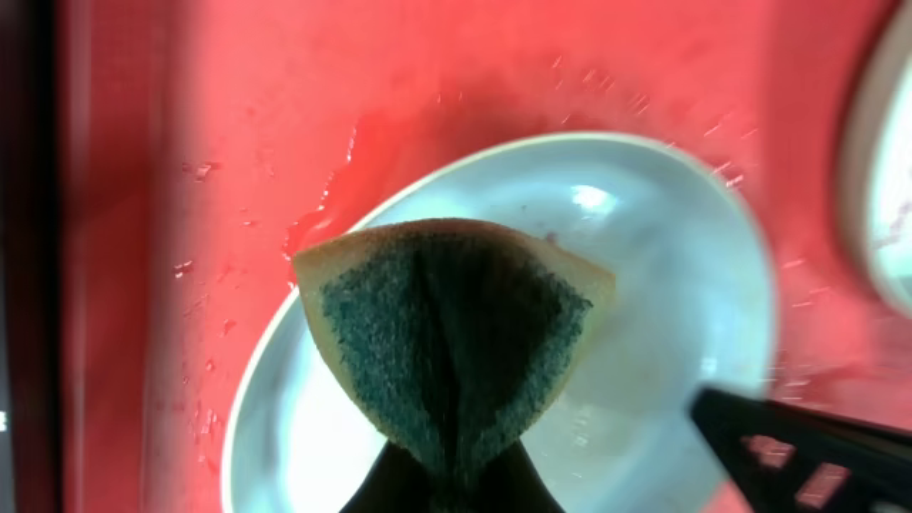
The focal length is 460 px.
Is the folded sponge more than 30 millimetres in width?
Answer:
yes
